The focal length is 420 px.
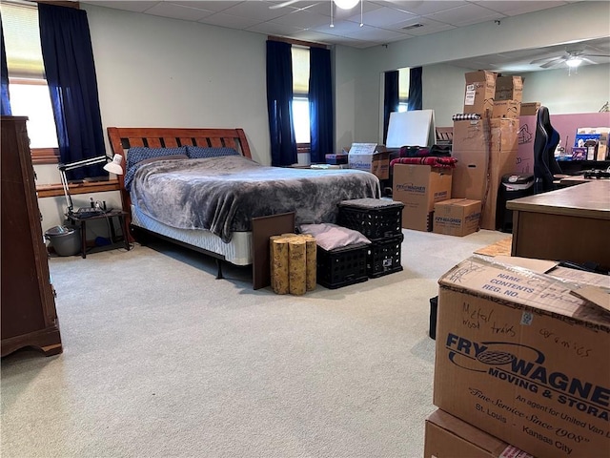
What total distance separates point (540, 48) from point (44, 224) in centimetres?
623

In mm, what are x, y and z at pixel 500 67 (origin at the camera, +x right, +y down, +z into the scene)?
(3735, -3081, 7957)

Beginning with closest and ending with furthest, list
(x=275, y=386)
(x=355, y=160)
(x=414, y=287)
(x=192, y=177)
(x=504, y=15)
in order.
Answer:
(x=275, y=386), (x=414, y=287), (x=192, y=177), (x=504, y=15), (x=355, y=160)

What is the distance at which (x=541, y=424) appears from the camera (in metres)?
0.93

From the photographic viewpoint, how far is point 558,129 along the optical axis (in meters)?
5.62

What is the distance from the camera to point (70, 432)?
164 cm

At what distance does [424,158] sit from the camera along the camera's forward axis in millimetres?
5035

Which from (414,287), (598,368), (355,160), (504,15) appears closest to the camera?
(598,368)

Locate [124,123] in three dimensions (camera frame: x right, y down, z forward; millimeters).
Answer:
(-2146, -1251, 4957)

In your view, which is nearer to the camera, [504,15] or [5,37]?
[5,37]

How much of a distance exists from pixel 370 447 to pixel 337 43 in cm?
643

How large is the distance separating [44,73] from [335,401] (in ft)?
14.7

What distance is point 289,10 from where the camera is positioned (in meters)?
4.93

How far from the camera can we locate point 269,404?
180 cm

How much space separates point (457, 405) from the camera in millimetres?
1071

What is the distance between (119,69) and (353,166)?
3.54 m

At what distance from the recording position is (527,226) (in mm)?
1882

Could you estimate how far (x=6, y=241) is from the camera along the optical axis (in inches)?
82.6

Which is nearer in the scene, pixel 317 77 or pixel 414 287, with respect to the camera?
pixel 414 287

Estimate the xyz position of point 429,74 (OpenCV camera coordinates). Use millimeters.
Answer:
(2283, -2826, 7660)

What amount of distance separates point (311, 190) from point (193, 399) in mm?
2078

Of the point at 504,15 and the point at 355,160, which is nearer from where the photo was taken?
the point at 504,15

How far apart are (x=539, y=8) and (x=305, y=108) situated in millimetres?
3371
